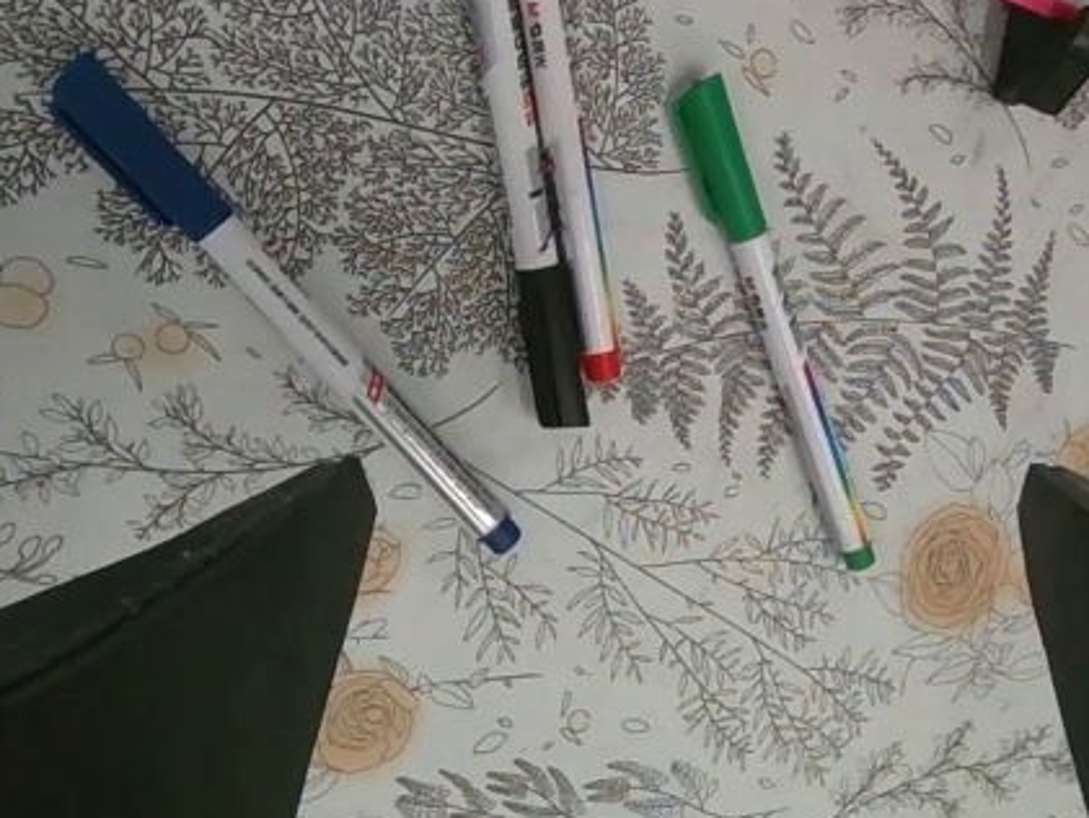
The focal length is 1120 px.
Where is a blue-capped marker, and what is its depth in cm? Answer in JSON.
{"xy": [109, 125], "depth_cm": 22.4}
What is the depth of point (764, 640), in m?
0.313
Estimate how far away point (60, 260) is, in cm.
23.2
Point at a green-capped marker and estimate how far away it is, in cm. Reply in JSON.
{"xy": [704, 107], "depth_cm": 27.5}
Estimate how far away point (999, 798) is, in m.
0.356
